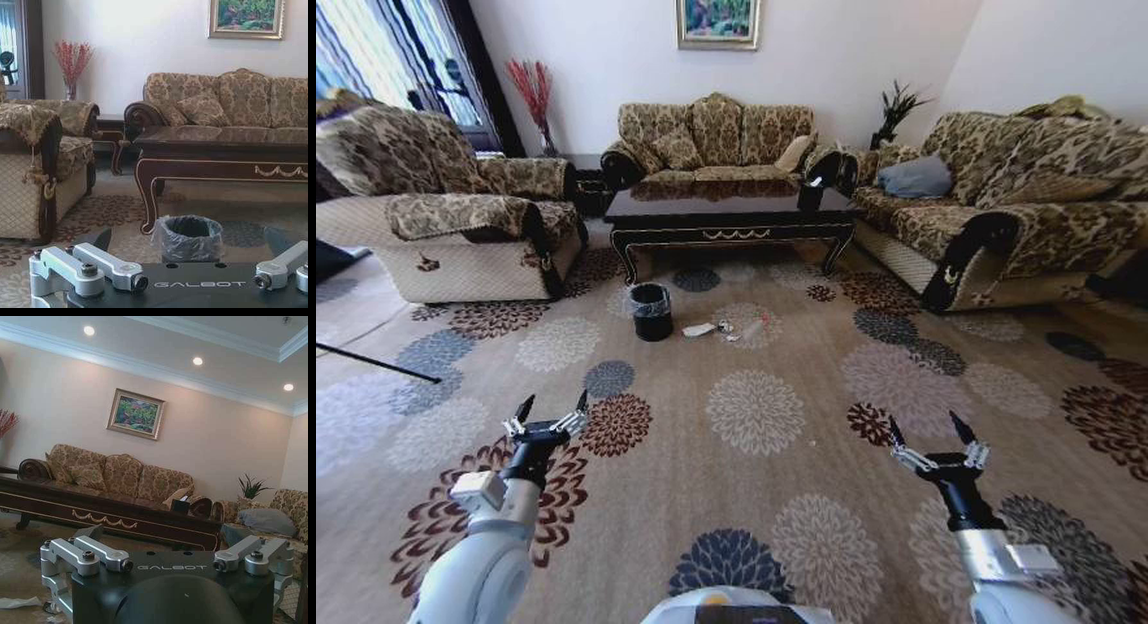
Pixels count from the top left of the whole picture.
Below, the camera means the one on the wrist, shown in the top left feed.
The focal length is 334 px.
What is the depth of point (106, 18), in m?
3.566
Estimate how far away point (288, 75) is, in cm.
365.4
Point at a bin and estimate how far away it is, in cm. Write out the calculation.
Position in the image: (187, 239)
Edge pixels: (152, 241), (222, 237)
Size in the image = √((222 - 152)² + (241 - 237)²) = 70 px
Actual size ≈ 25.0 cm
Depth = focal length · actual size / size in the image = 334 · 25.0 / 70 = 119.3 cm
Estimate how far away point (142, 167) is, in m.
1.710
